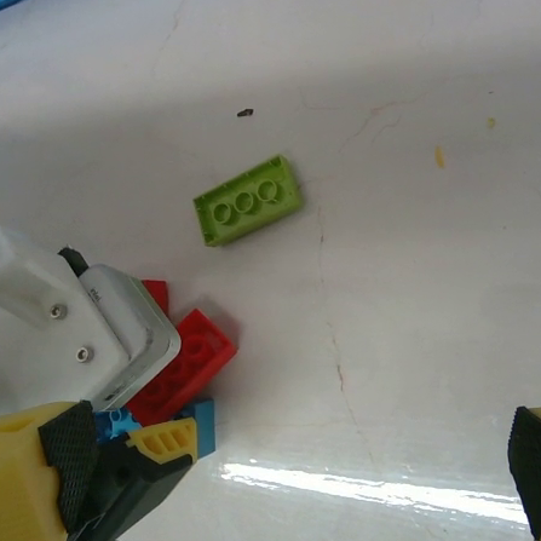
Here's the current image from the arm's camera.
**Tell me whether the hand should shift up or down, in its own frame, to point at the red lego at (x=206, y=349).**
down

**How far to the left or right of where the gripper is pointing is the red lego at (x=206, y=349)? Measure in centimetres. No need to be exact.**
left: 5 centimetres

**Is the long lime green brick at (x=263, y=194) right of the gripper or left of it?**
left

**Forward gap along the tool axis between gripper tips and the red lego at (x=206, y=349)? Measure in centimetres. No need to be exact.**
15 centimetres

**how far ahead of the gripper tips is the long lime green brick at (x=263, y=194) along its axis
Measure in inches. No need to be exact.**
8 inches

